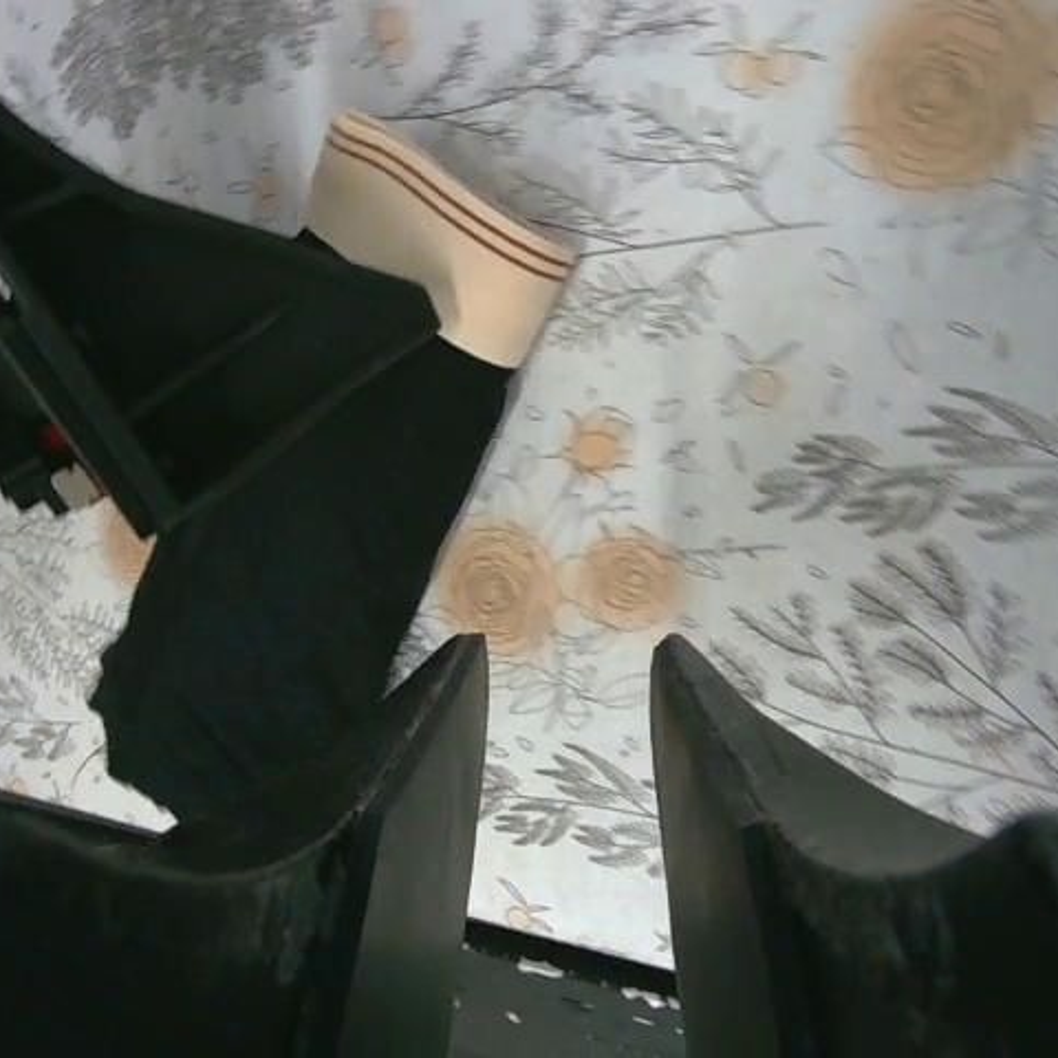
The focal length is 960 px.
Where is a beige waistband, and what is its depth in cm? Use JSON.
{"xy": [402, 221], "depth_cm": 23.3}
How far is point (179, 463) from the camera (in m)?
0.198
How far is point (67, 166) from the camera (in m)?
0.168
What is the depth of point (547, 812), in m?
0.285
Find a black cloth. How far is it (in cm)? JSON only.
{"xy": [247, 660], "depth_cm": 32.3}
